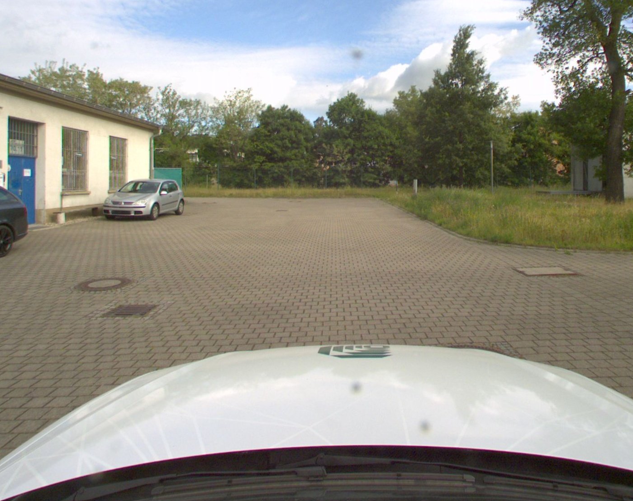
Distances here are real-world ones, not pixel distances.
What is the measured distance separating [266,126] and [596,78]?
133 feet

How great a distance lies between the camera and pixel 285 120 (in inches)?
1911

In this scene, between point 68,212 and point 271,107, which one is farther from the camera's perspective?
point 271,107

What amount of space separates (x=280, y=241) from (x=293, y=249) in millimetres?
1060

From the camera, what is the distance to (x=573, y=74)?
17457 mm

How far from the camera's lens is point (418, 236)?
35.6 feet

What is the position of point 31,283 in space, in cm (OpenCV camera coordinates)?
(-424, 44, 707)

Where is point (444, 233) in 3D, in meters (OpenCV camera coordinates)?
(3.30, -0.42, 11.10)

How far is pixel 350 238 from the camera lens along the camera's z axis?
35.8 feet

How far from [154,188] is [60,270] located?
36.4ft

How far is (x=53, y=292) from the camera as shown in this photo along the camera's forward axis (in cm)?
670

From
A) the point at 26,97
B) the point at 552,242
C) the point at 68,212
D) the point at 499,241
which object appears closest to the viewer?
the point at 552,242

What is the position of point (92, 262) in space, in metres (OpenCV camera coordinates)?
(-4.13, 0.18, 8.61)

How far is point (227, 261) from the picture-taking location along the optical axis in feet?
28.1

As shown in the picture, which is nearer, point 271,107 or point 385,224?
point 385,224

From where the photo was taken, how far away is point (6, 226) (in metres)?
9.17

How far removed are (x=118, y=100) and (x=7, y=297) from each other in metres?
54.2

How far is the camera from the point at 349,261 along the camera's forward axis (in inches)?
321

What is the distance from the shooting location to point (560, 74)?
20398 millimetres

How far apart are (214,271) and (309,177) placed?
43092 mm

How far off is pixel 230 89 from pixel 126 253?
43.5 meters

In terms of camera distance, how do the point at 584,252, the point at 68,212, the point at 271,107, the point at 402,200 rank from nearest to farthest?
the point at 584,252 → the point at 68,212 → the point at 402,200 → the point at 271,107

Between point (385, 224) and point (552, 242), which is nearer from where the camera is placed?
point (552, 242)
